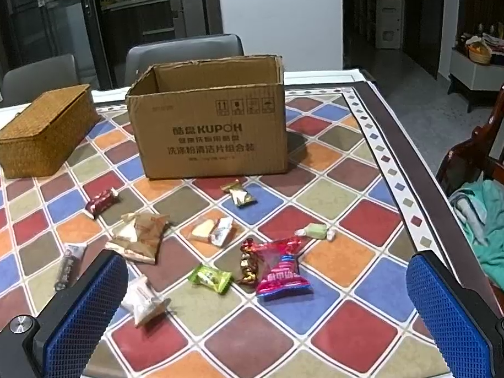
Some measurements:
Which is it for the red-pink pack to reach the lidded wicker basket at <45, 130>: farther from the camera, or closer to it?
Answer: farther
Is the open cardboard box at <210, 116> too wide to fit in a gripper that opens to 60 centimeters?
Answer: no
With respect to the picture, does the open cardboard box at <210, 116> head down or up to reach the red-pink pack?
Answer: down
which direction in depth does the lidded wicker basket at <45, 130> travel to get to the green candy: farther from the camera or closer to it?
Answer: closer
Which way along the image's horizontal axis does the red-pink pack need to go to meet the lidded wicker basket at <45, 130>? Reply with left or right.
Answer: left
Relative to the open cardboard box at <210, 116>, tell me if the lidded wicker basket at <45, 130> is right or left in the image.
Answer: left
Considering only the vertical axis of the image, is the lidded wicker basket at <45, 130> down or up from the green candy?
Answer: up
